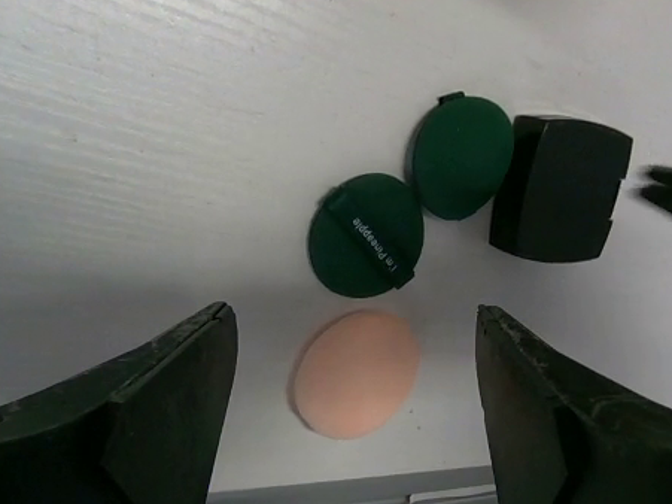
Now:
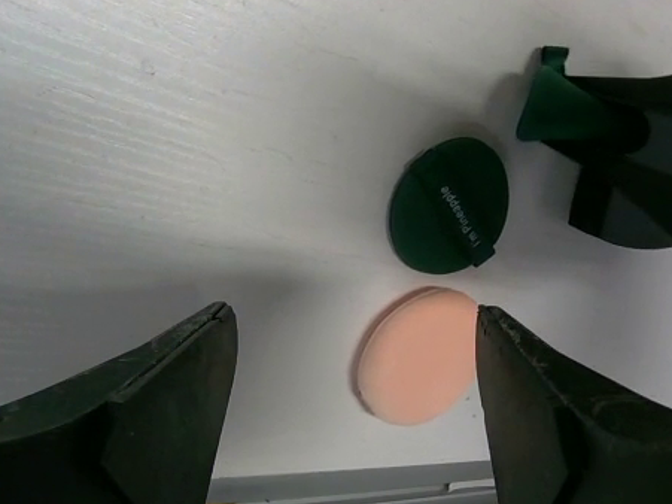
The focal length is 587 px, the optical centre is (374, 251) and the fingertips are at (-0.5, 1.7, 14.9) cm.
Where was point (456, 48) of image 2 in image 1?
[356, 96]
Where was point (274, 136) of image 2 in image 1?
[193, 185]
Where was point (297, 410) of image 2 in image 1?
[240, 429]
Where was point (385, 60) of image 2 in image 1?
[289, 112]
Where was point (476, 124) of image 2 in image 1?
[382, 161]
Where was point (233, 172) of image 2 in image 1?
[157, 215]
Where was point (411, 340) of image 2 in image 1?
[343, 359]
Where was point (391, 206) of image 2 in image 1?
[309, 239]
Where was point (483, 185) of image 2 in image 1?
[395, 215]
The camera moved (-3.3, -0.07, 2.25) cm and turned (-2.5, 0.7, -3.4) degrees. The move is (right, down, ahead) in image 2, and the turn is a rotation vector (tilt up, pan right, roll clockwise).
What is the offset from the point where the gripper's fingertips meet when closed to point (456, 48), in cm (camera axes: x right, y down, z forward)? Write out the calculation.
Same point in image 1: (356, 96)
Lens distortion: small
Without the rotation = (356, 96) rotated by (2.5, -0.7, 3.4) degrees = (359, 67)
Shift in x = 359 - 456 = -97 px
Pixels from centre = 359 - 374 = -15 px
Depth = (focal length * move right - pixels from centre * move ahead) / shift = (587 * (-3.3) - (-15) * 2.25) / (-97) = (-1937.1 - (-33.75)) / (-97) = -1903.35 / (-97) = 19.6 cm
Right of the camera = (x - centre x) * depth / focal length = (456 - 374) * 19.6 / 587 = 2.7 cm
Down from the camera = (y - centre y) * depth / focal length = (48 - 251) * 19.6 / 587 = -6.8 cm
From the fingertips = (right, down, depth) - fingertips = (2.7, -6.8, 19.6) - (-0.5, 1.7, 14.9) = (3.2, -8.5, 4.7) cm
Between the fingers? no
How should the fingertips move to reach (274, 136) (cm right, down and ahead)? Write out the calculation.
Same point in image 1: (193, 185)
Lens distortion: small
Without the rotation = (193, 185) rotated by (2.5, -0.7, 3.4) degrees = (189, 148)
Shift in x = 189 - 274 = -85 px
Pixels from centre = 189 - 374 = -185 px
Depth = (focal length * move right - pixels from centre * move ahead) / shift = (587 * (-3.3) - (-185) * 2.25) / (-85) = (-1937.1 - (-416.25)) / (-85) = -1520.85 / (-85) = 17.9 cm
Right of the camera = (x - centre x) * depth / focal length = (274 - 374) * 17.9 / 587 = -3.0 cm
Down from the camera = (y - centre y) * depth / focal length = (136 - 251) * 17.9 / 587 = -3.5 cm
From the fingertips = (right, down, depth) - fingertips = (-3.0, -3.5, 17.9) - (-0.5, 1.7, 14.9) = (-2.5, -5.2, 3.0) cm
Between the fingers? no
